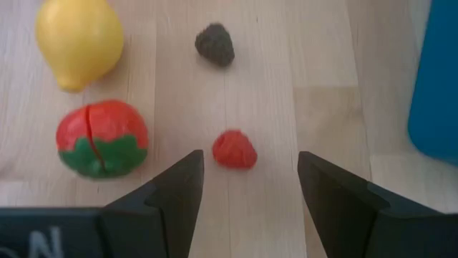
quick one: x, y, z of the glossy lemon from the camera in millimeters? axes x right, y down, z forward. (-78, -52, 120)
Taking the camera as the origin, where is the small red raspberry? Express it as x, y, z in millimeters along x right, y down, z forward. (4, 14, 135)
